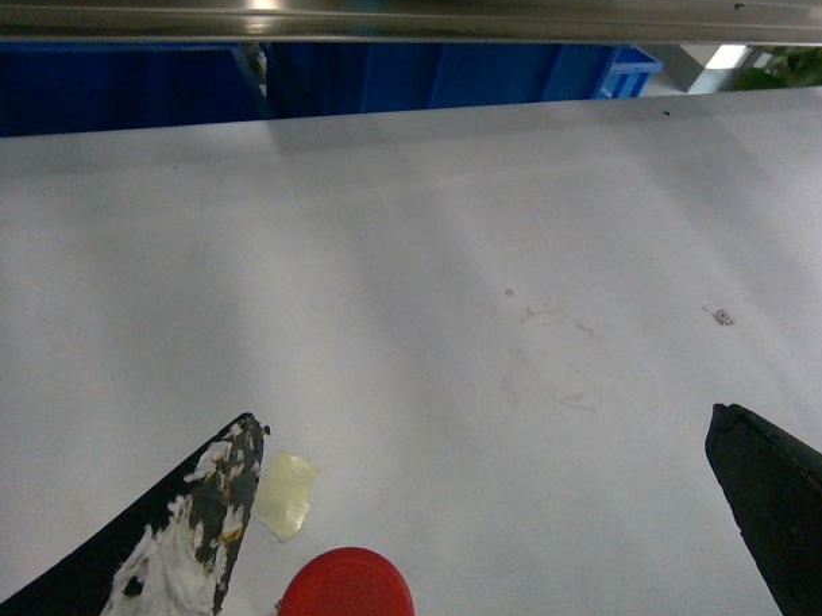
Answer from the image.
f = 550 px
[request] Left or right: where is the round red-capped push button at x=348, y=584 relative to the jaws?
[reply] I'm going with left.
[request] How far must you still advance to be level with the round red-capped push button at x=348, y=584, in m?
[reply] 0.015m forward.
